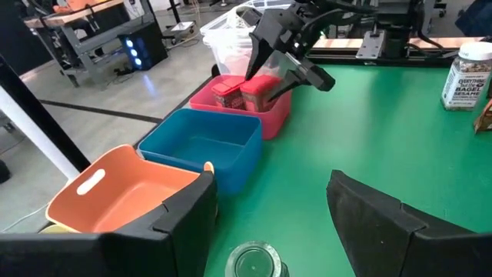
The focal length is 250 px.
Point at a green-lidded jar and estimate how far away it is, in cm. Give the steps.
Pixel: (254, 261)
Opposite edges: (228, 258), (280, 258)
Size in the image = 280 − 228 = 52 px
True size ≈ 4.3 cm
Depth = focal length × true size / size in the image = 250 × 4.3 / 52 = 20.7 cm
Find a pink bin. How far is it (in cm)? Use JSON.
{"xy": [202, 101], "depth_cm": 53.1}
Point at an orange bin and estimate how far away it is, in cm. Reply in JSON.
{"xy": [125, 185], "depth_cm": 42.4}
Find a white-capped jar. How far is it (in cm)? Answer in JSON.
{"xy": [470, 70], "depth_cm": 40.1}
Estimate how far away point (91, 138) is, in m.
2.37
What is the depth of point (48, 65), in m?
4.04
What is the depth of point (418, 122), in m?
0.45
